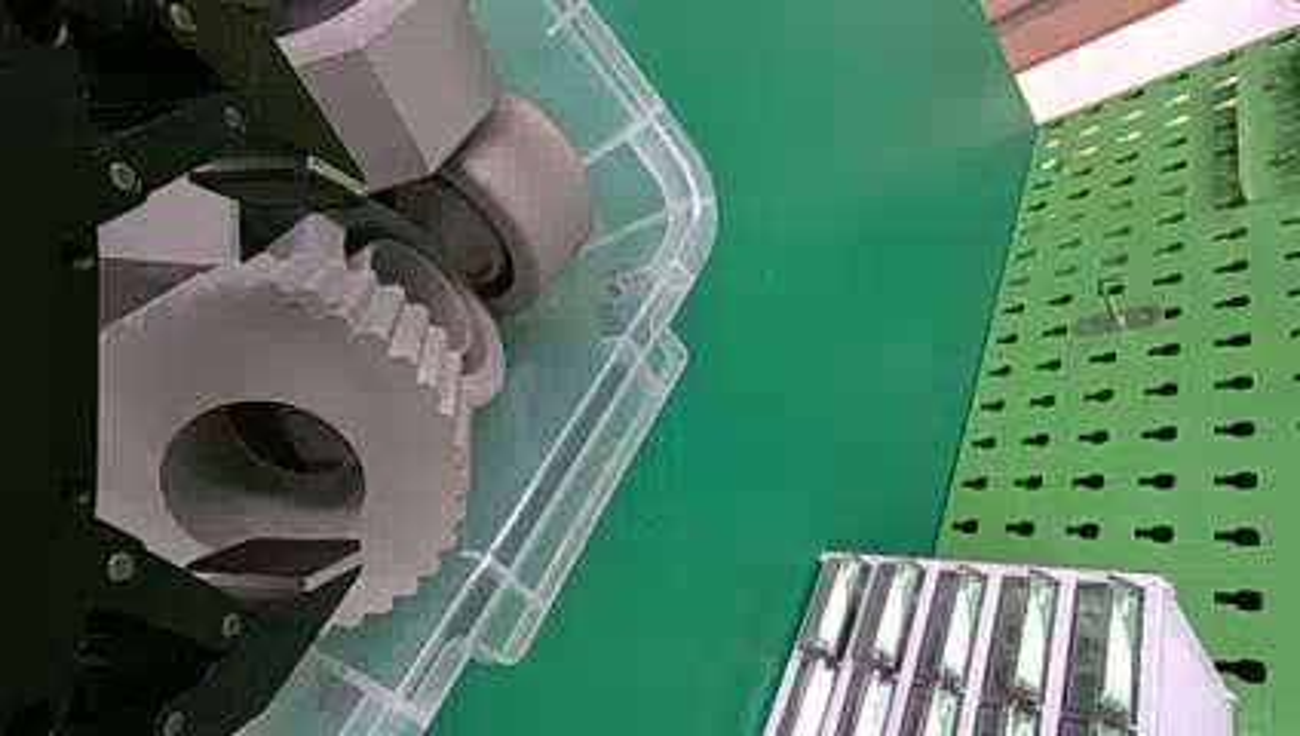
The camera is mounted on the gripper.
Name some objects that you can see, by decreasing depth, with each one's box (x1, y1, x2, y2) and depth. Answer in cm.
1. green pegboard: [938, 31, 1300, 736], 59.9 cm
2. white parts tray: [763, 555, 1236, 736], 42.4 cm
3. clear plastic bin: [245, 0, 717, 736], 24.2 cm

